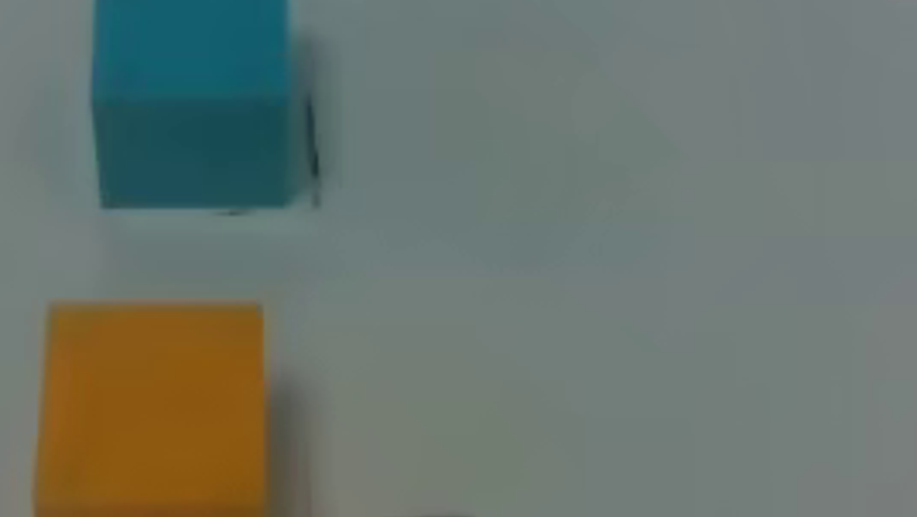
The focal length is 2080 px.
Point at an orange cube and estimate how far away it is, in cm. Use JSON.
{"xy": [155, 388], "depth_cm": 37.2}
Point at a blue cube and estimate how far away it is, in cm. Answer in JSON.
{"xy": [193, 70], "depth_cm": 41.8}
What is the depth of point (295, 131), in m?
0.46
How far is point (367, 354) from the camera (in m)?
0.42
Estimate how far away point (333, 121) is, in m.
0.46
